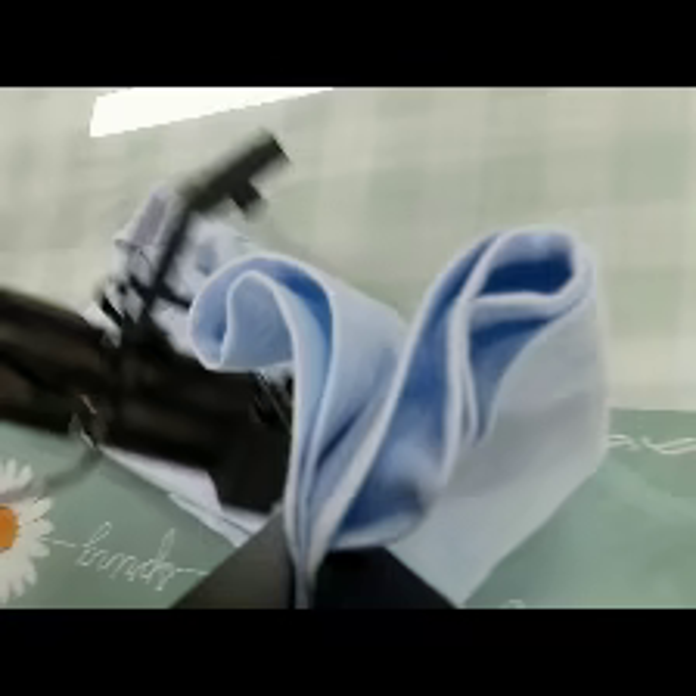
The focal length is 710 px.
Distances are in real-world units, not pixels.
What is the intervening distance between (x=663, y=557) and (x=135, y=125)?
0.526 metres

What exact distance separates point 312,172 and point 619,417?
0.274 meters

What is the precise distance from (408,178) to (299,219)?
85 millimetres

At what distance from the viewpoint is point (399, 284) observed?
471 millimetres

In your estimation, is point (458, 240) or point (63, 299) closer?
point (458, 240)

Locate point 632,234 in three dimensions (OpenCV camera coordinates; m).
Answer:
(0.188, -0.087, 0.406)

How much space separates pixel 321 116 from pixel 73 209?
9.97 inches

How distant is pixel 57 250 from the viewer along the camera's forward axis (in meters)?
0.641

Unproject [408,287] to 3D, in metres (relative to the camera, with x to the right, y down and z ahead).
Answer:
(0.070, -0.065, 0.467)

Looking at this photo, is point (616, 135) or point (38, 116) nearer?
point (616, 135)

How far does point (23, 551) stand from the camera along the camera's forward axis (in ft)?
1.880

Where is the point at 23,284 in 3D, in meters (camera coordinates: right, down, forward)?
(-0.256, -0.094, 0.655)

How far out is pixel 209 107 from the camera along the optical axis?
0.586 metres

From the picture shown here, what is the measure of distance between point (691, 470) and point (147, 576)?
0.354m

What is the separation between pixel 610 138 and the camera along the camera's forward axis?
42.2 centimetres

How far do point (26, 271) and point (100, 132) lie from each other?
14.4 cm

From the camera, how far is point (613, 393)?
39.4 cm

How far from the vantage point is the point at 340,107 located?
0.518 meters

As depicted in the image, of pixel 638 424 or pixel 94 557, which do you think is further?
pixel 94 557

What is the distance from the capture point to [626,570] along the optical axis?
37.5cm

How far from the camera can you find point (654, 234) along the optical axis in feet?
1.314
